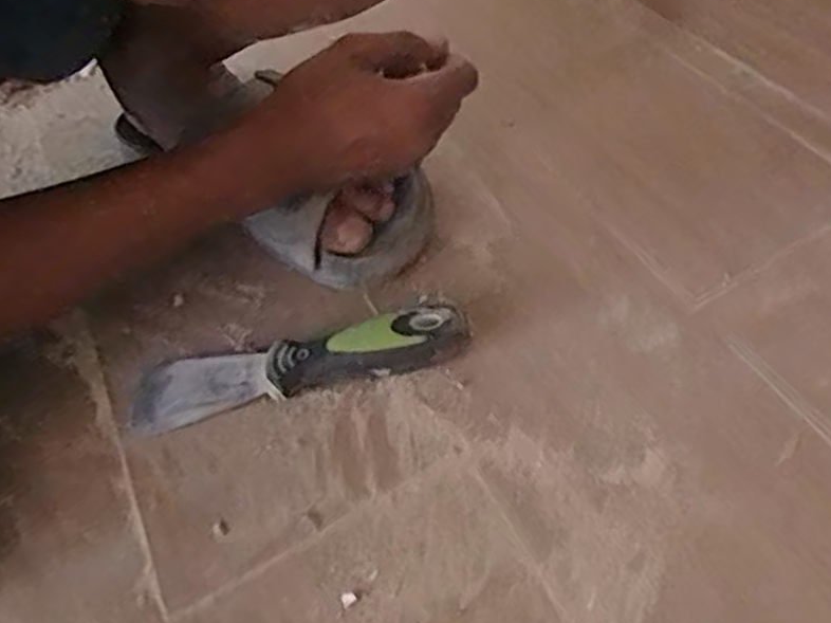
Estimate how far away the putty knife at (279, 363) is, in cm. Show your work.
Edges: (132, 405), (467, 323)
Actual size parallel to the image plane ≈ 18.4 cm
Size in pixels = √((467 - 132)² + (405 - 323)²) = 345 px
Focal length ≈ 780 px
Distance from the camera = focal length · actual size / size in pixels = 780 · 18.4 / 345 = 41.6 cm
